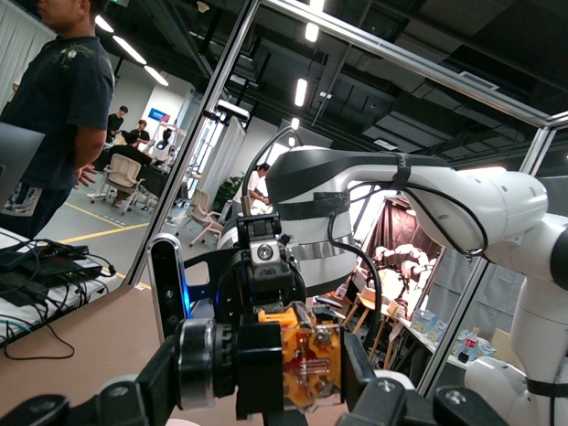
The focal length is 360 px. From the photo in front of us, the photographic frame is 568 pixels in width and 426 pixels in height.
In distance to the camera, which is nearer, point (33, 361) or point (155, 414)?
point (155, 414)

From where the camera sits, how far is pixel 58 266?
1.07 meters

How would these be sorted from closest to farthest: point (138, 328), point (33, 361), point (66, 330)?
point (33, 361) → point (66, 330) → point (138, 328)

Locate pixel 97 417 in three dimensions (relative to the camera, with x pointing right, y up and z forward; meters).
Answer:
(-0.054, -0.059, 0.101)

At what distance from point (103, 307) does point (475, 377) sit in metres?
1.02

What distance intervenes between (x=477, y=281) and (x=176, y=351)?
4.634 ft

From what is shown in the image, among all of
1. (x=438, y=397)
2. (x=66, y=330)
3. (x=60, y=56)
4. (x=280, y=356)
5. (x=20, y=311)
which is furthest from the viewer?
(x=60, y=56)

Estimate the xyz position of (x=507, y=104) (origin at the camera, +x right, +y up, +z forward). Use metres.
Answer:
(0.807, 0.392, 1.269)

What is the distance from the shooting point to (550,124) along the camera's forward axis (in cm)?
125.4

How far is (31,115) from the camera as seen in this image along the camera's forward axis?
142.0cm

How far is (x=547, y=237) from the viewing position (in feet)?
1.60

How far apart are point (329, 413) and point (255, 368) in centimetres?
104.3

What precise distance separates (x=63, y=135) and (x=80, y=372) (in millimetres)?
1085

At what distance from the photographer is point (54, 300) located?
3.102 ft

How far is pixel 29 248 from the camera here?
1.06m

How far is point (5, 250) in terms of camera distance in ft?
3.21

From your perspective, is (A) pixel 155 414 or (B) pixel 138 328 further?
(B) pixel 138 328

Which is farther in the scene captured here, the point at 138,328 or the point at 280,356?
the point at 138,328

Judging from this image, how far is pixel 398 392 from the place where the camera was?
107mm

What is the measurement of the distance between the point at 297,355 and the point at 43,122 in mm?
1677

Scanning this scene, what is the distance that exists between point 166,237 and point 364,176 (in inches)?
12.35

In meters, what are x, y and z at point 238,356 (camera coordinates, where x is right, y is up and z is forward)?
(-0.017, -0.054, 0.133)

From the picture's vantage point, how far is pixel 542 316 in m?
0.55
